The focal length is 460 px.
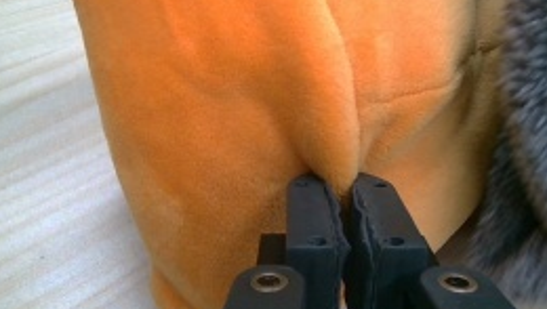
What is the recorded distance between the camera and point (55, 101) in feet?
0.606

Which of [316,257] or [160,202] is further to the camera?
[160,202]

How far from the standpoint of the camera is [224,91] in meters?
0.095

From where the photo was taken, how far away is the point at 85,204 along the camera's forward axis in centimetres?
16.1

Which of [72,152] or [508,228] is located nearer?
[508,228]

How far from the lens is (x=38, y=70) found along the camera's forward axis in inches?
7.60

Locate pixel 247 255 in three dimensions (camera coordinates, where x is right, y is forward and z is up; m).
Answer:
(-0.006, 0.105, -0.023)

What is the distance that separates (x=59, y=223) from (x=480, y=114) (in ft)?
0.444

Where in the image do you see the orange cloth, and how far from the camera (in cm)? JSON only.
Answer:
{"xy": [242, 72], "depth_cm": 9.3}

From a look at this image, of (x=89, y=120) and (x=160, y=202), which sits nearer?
(x=160, y=202)

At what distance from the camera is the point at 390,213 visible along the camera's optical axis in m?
0.085

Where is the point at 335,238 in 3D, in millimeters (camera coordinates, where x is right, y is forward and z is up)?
(11, 79, -15)

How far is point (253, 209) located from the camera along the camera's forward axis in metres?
0.101

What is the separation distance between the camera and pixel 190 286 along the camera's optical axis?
11.3 cm

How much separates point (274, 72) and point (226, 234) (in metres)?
0.037

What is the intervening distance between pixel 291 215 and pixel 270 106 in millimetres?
24

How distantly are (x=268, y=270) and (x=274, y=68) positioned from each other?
0.132 ft

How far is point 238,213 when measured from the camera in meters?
0.101
